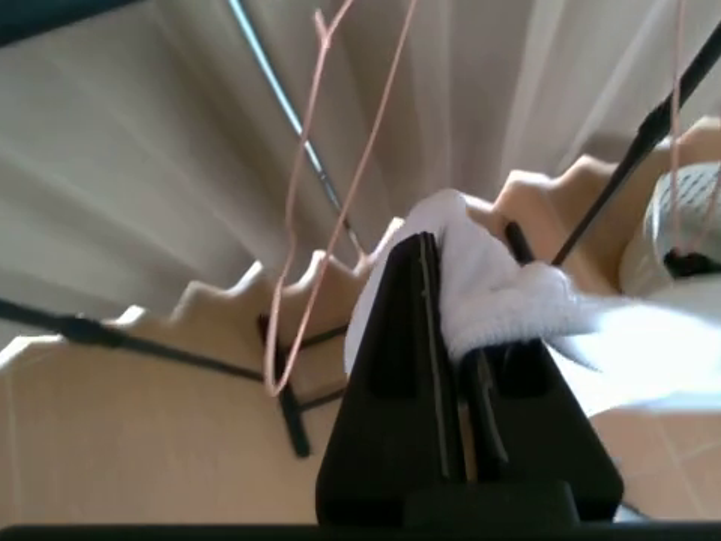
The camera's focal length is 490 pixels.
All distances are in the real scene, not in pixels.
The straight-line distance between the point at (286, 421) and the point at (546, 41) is 3.5 ft.
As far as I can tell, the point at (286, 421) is 4.3 ft from the camera.
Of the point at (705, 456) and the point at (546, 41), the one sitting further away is the point at (705, 456).
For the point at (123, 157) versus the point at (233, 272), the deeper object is the point at (233, 272).
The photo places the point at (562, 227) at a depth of 4.6 ft.
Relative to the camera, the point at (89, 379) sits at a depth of 4.8 ft.
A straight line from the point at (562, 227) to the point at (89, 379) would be 4.7 ft long.
